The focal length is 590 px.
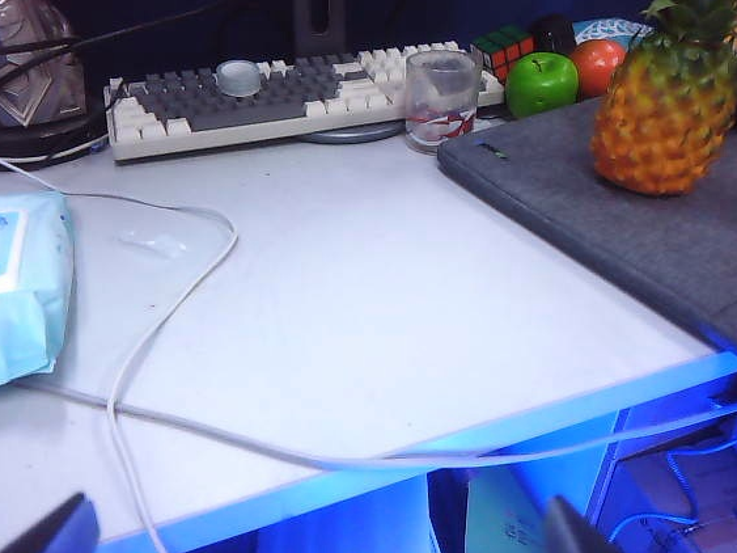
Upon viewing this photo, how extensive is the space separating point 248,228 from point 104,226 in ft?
0.403

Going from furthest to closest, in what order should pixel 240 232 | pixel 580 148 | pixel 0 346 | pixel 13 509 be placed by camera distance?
pixel 580 148 > pixel 240 232 > pixel 0 346 > pixel 13 509

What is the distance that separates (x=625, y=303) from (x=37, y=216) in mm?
420

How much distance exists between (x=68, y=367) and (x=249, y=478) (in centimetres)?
14.7

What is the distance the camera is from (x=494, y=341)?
0.384 m

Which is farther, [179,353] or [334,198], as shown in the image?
[334,198]

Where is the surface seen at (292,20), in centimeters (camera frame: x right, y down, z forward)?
(-9.2, -31.2, 72.1)

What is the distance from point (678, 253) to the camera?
43.2cm

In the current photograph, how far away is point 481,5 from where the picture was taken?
836 mm

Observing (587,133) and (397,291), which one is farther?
(587,133)

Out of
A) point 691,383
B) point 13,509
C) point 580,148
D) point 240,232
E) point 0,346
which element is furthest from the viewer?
point 580,148

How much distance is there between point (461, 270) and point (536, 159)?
0.182 meters

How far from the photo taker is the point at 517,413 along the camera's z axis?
334 mm

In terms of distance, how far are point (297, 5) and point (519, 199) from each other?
0.391 metres

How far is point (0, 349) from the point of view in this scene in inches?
12.67

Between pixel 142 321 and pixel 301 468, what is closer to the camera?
pixel 301 468

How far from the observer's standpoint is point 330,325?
39.8cm

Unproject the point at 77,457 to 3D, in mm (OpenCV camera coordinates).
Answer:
(-150, 93, 312)

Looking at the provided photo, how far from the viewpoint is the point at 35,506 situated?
289mm

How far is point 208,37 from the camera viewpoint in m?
0.735

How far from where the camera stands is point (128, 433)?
32.5 centimetres

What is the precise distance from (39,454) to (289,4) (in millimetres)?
613

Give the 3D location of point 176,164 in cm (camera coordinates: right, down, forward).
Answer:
(-19.8, -11.5, 61.2)
